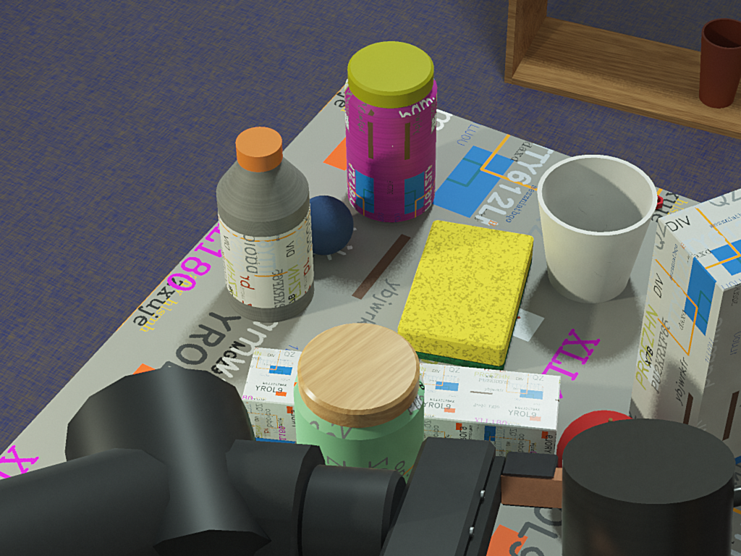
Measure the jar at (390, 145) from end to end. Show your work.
Real size ≈ 13.2 cm
Edge pixels: (390, 41), (390, 221)
Size in the image = 221 − 41 = 180 px
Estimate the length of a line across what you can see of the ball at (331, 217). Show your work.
Real size ≈ 4.0 cm
Edge pixels: (330, 196), (333, 253)
Size in the image = √((333 − 330)² + (253 − 196)²) = 57 px
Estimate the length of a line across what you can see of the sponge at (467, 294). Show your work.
Real size ≈ 7.6 cm
Edge pixels: (413, 280), (518, 308)
Size in the image = √((518 − 413)² + (308 − 280)²) = 109 px
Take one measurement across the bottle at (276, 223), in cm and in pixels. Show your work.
Real size ≈ 6.0 cm
Edge pixels: (220, 228), (310, 221)
Size in the image = √((310 − 220)² + (228 − 221)²) = 90 px
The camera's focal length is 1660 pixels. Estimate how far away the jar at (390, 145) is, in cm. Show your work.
Distance = focal length × real size ÷ size in the image = 1660 × 13.2 ÷ 180 = 121.7 cm
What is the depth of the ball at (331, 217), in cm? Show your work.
Distance = focal length × real size ÷ size in the image = 1660 × 4.0 ÷ 57 = 116.5 cm
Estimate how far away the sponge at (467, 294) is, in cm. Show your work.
Distance = focal length × real size ÷ size in the image = 1660 × 7.6 ÷ 109 = 115.7 cm
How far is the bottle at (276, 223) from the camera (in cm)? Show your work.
Distance = focal length × real size ÷ size in the image = 1660 × 6.0 ÷ 90 = 110.7 cm
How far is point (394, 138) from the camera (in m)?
1.159
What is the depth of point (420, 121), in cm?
115.6
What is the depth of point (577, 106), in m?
2.385
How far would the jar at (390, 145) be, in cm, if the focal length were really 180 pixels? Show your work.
Distance = focal length × real size ÷ size in the image = 180 × 13.2 ÷ 180 = 13.2 cm
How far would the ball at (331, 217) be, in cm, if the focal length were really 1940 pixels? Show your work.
Distance = focal length × real size ÷ size in the image = 1940 × 4.0 ÷ 57 = 136.1 cm
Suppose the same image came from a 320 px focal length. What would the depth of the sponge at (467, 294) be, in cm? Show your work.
Distance = focal length × real size ÷ size in the image = 320 × 7.6 ÷ 109 = 22.3 cm
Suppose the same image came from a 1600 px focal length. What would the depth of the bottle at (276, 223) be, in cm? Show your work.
Distance = focal length × real size ÷ size in the image = 1600 × 6.0 ÷ 90 = 106.7 cm
